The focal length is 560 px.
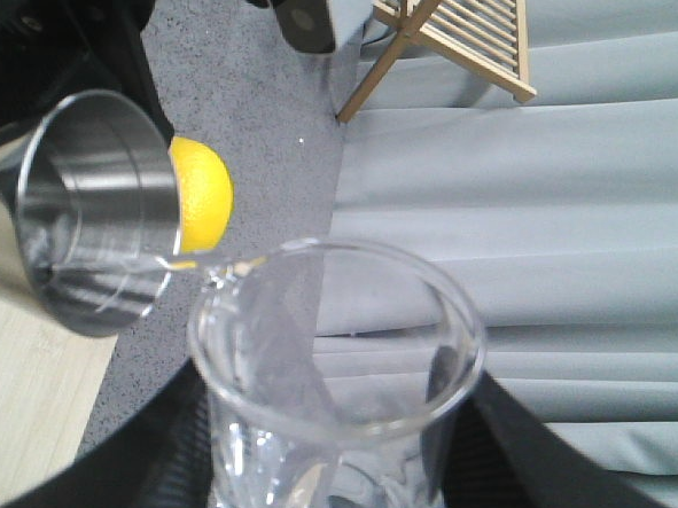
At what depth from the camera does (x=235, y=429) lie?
0.275ft

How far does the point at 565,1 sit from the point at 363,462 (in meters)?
0.932

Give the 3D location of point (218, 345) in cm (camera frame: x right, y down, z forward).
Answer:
(-2.2, 1.6, 10.2)

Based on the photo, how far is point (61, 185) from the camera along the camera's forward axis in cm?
11.7

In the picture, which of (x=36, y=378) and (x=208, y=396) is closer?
(x=208, y=396)

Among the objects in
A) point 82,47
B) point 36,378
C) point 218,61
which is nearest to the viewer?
point 82,47

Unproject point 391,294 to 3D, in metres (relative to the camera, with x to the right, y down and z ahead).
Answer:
(0.011, 0.008, 0.115)

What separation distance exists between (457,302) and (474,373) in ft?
0.042

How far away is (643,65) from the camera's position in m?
0.744

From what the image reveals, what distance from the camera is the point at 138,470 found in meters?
0.073

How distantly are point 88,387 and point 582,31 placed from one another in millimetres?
826

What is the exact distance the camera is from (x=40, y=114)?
0.103 m

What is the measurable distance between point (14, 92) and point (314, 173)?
59.7 cm

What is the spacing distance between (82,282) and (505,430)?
0.290ft

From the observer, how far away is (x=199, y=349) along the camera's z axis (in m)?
0.100

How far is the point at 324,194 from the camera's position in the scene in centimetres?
76.0

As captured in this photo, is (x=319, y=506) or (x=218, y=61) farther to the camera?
(x=218, y=61)

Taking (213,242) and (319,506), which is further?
(213,242)

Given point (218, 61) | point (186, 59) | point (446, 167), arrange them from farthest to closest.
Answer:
point (446, 167) → point (218, 61) → point (186, 59)

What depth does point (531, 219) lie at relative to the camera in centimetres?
73.3

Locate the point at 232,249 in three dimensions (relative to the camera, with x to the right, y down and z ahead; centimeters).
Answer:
(-9.9, -0.4, 52.2)

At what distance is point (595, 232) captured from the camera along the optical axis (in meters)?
0.697

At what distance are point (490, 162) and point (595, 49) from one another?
22.2 centimetres
